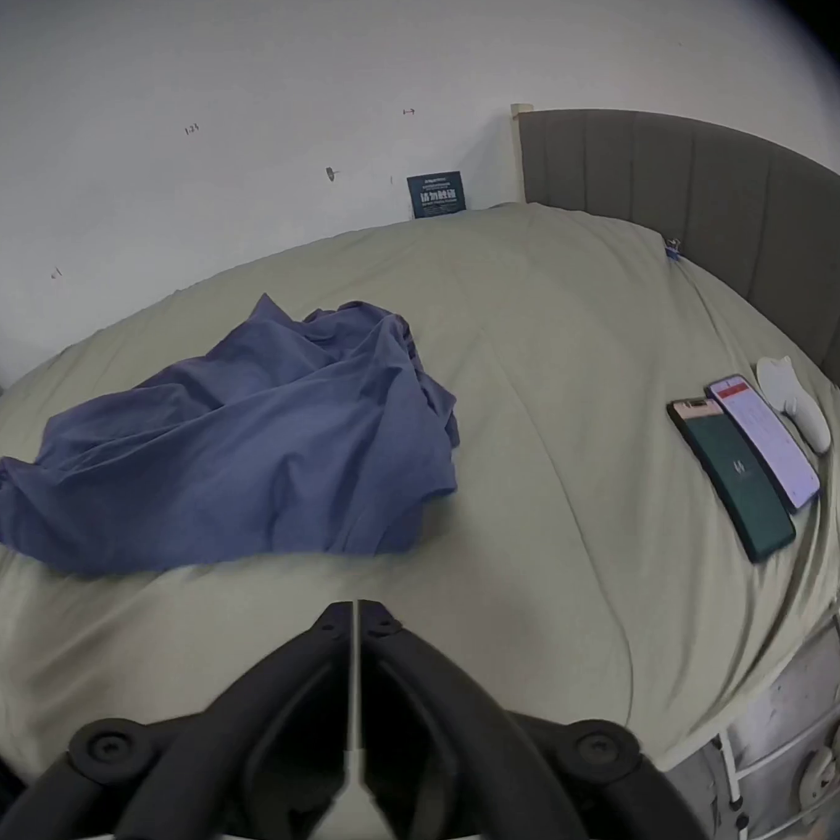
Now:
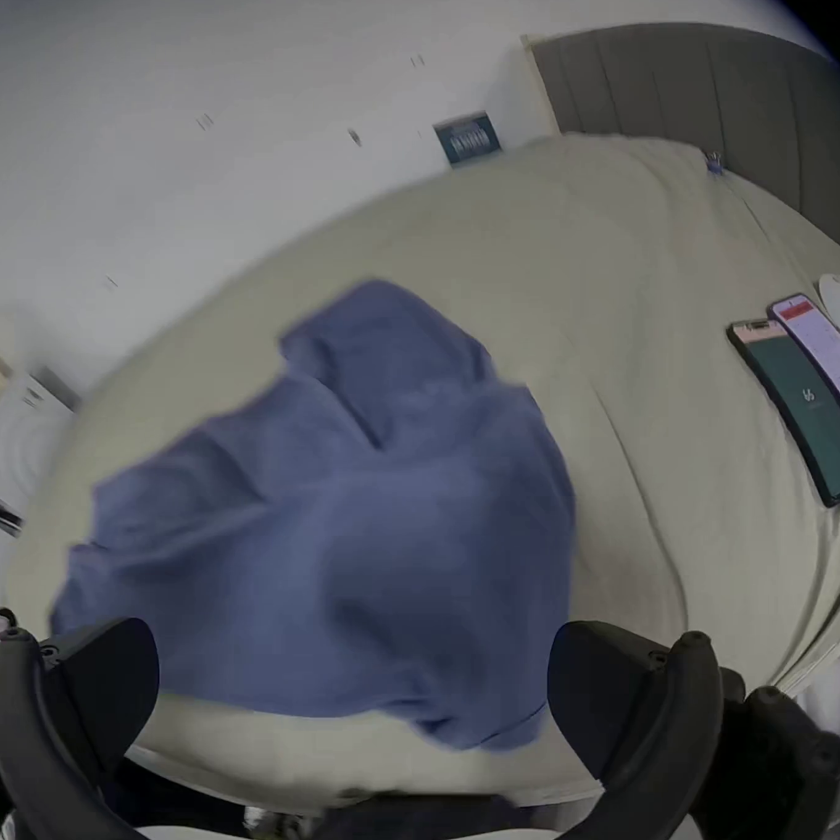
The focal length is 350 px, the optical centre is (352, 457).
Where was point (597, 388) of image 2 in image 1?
[549, 457]
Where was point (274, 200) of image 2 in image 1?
[238, 221]
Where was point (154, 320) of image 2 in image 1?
[93, 321]
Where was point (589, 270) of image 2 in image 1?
[547, 343]
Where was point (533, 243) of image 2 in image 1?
[494, 309]
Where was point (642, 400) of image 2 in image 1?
[590, 472]
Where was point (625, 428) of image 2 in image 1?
[575, 496]
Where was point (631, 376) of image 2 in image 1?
[581, 449]
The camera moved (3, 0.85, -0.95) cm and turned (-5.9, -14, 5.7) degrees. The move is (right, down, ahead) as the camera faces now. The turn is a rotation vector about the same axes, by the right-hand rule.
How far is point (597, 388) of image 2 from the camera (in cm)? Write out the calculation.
Match in image 1: (549, 457)
Lens distortion: too large to triangulate
Estimated depth: about 20.6 cm
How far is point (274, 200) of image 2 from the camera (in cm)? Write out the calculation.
Match in image 1: (238, 221)
Lens distortion: too large to triangulate
Estimated depth: about 86.0 cm
